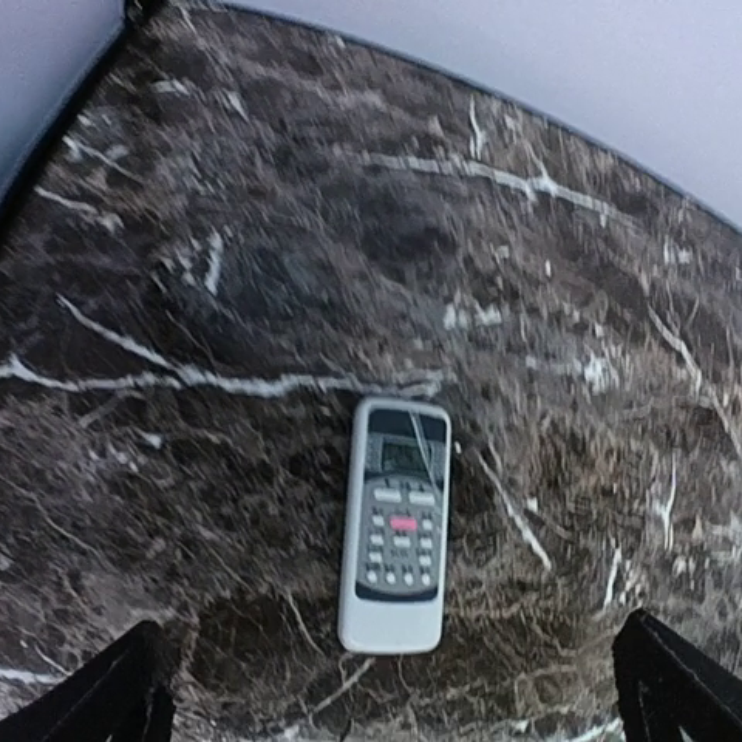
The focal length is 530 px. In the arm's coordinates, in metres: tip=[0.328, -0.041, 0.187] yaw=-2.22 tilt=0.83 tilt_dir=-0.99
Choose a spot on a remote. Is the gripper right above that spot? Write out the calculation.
Remote: at (393, 563)
Going straight down, the gripper lands at: (273, 595)
Gap right in the picture ~ 0.058 m
Gap up in the picture ~ 0.018 m
Picture right, in the arm's axes = (cos(yaw), sin(yaw)) = (cos(-2.22), sin(-2.22)) = (-0.605, -0.797)
Picture up, in the arm's axes = (-sin(yaw), cos(yaw)) = (0.797, -0.605)
Move = gap right * picture right + gap up * picture up = 0.058 * (-0.605, -0.797) + 0.018 * (0.797, -0.605) = (-0.021, -0.057) m
Target = tip + move = (0.328, -0.041) + (-0.021, -0.057) = (0.307, -0.098) m
Distance to move = sqrt((-0.021)**2 + (-0.057)**2) = 0.061 m
Lined up (within 0.02 m)? 0.061 >= 0.02, so no
